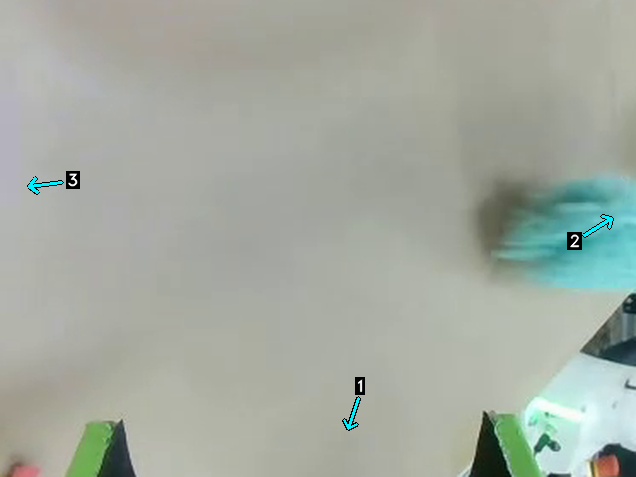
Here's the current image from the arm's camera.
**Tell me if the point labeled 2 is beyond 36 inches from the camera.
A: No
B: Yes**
A

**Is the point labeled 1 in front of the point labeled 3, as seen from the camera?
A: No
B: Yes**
A

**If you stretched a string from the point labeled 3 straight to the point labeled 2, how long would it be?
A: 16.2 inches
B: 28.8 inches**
A

